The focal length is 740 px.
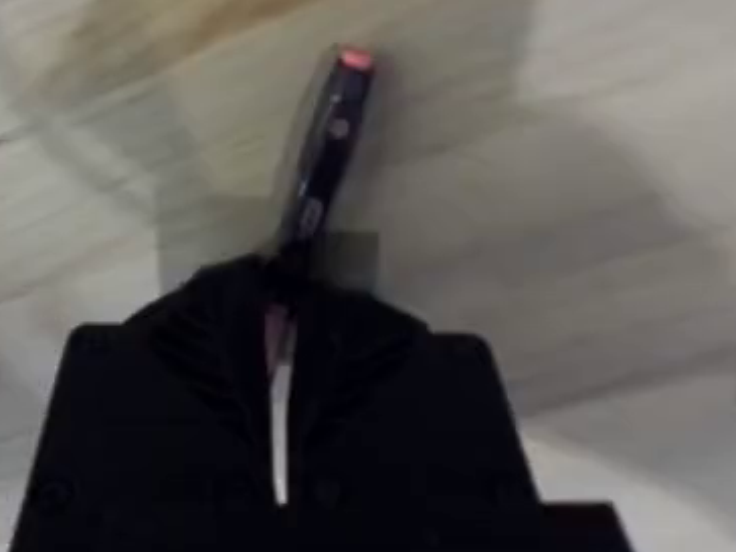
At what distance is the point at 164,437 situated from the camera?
139 millimetres

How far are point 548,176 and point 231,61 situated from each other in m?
0.08

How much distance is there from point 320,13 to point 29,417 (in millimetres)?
159

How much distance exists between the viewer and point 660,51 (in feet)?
0.57

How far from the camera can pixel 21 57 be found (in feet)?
0.55

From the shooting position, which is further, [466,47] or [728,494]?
[728,494]

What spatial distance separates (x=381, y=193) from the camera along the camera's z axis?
0.19 meters

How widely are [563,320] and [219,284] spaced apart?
97mm

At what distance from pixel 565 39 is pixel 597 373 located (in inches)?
3.86

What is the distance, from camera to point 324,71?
173 millimetres

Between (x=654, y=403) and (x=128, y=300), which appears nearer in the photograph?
(x=128, y=300)

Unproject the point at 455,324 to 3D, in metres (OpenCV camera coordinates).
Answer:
(0.024, 0.013, 0.213)

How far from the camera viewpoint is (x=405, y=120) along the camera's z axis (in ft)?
0.59

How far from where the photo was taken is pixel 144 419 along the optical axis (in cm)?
14.2

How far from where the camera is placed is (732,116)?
0.600 feet

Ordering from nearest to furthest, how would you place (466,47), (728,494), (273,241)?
1. (466,47)
2. (273,241)
3. (728,494)

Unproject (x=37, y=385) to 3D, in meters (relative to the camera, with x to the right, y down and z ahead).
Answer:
(-0.103, 0.035, 0.223)

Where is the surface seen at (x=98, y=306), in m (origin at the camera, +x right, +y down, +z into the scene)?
(-0.078, 0.009, 0.208)

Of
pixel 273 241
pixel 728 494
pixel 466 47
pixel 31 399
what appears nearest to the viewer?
pixel 466 47

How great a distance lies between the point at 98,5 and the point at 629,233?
0.14m

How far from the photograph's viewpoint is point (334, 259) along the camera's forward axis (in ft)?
0.66

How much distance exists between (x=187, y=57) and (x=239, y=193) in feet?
0.12
